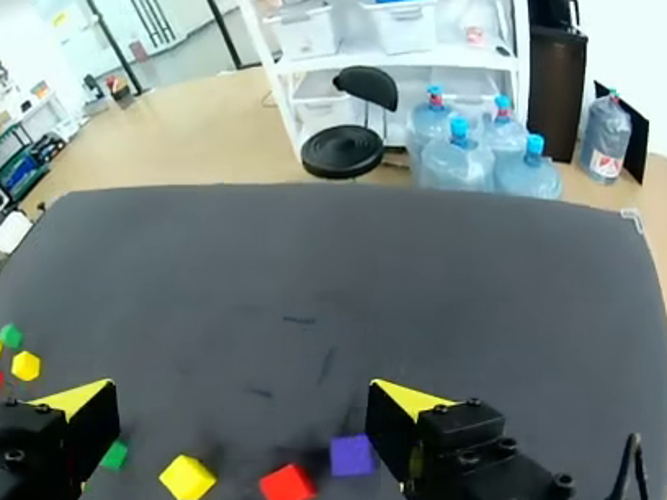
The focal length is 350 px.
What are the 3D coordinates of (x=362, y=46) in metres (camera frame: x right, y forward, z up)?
(0.173, 1.346, 0.894)

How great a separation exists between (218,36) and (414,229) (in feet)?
11.439

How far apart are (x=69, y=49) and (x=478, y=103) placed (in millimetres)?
4571

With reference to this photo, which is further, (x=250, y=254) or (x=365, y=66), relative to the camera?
(x=365, y=66)

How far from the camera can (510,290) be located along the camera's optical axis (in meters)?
0.330

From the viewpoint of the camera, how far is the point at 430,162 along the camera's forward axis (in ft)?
3.678

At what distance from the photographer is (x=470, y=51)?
1186mm

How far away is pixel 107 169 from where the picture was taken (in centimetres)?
233.6

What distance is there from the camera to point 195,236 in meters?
0.458

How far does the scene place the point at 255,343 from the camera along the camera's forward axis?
336mm

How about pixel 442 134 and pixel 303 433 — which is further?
pixel 442 134

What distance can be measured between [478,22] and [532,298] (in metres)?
1.611

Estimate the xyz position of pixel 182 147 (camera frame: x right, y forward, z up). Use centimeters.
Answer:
(-105.2, 223.5, 75.3)

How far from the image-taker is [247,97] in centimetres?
260.3

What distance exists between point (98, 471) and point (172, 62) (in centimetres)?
400.8

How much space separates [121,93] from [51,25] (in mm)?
1544

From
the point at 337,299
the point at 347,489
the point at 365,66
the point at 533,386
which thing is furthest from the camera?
the point at 365,66

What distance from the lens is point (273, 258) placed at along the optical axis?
0.407 meters

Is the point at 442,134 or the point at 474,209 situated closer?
the point at 474,209

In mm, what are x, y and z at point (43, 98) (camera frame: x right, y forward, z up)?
(-3381, 2806, 1971)

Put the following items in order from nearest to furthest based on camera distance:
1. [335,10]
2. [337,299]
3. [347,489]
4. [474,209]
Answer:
[347,489] → [337,299] → [474,209] → [335,10]

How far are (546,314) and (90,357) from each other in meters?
0.535

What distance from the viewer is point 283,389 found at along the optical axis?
299 mm
